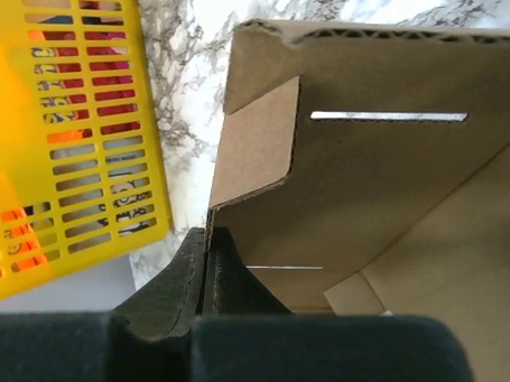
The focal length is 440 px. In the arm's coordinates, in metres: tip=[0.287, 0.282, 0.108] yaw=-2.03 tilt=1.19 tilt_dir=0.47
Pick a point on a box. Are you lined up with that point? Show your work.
Box: pixel (432, 201)
Going straight down, the gripper lands at: (292, 222)
Error right in the image ≈ 0.019 m
Error up in the image ≈ 0.006 m
Image right, in the arm's axes = (cos(yaw), sin(yaw)) = (cos(-2.03), sin(-2.03)) = (-0.443, -0.896)
Image up, in the arm's axes = (-sin(yaw), cos(yaw)) = (0.896, -0.443)
Move = error right × image right + error up × image up = 0.019 × (-0.443, -0.896) + 0.006 × (0.896, -0.443) = (-0.003, -0.020) m
Target = tip + move = (0.287, 0.282) + (-0.003, -0.020) = (0.284, 0.262) m
Length of the move = √((-0.003)² + (-0.020)²) = 0.02022 m
Lined up (within 0.02 m)? 0.02022 ≥ 0.02, so no
